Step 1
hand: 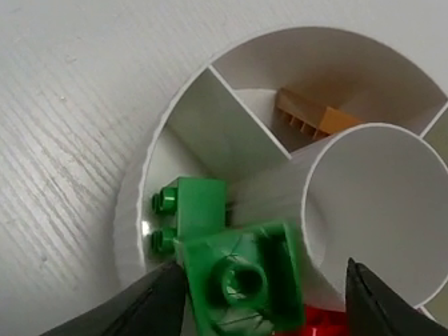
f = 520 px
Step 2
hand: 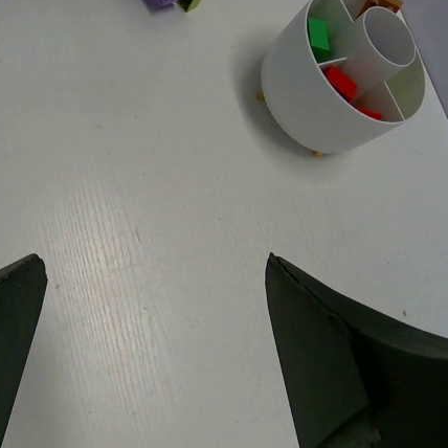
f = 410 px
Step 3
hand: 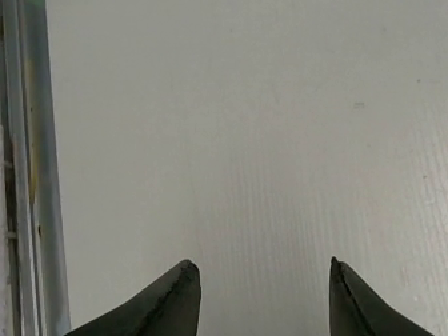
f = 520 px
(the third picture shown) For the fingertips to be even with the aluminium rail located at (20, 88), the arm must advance 22.4 cm.
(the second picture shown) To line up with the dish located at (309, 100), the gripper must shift right.
